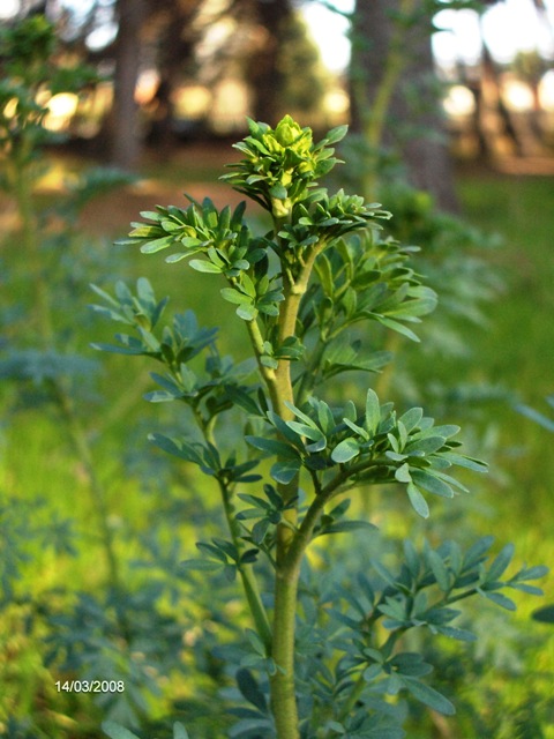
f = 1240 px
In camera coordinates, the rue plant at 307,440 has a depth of 18 inches.
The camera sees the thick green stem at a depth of 18 inches.
